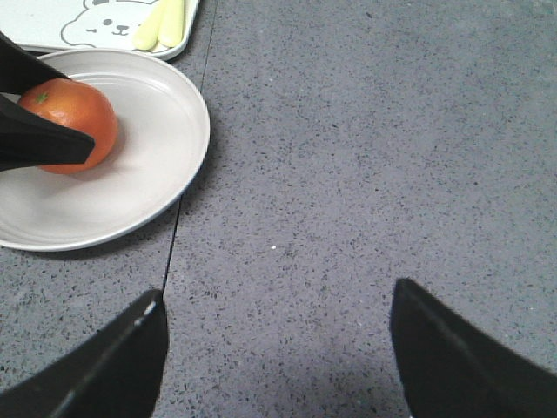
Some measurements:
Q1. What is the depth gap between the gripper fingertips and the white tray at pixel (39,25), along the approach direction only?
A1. 14.4 inches

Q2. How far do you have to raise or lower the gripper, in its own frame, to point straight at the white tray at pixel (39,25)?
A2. Up by 3.2 inches

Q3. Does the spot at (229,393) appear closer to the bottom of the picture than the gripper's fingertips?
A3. Yes

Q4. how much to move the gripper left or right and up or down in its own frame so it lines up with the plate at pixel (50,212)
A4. Left by 6.6 inches / down by 1.9 inches

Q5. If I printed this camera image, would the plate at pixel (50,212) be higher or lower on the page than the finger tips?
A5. Higher

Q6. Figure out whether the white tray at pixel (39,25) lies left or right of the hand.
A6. Left

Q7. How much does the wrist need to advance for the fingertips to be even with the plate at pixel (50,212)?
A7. 7.6 inches

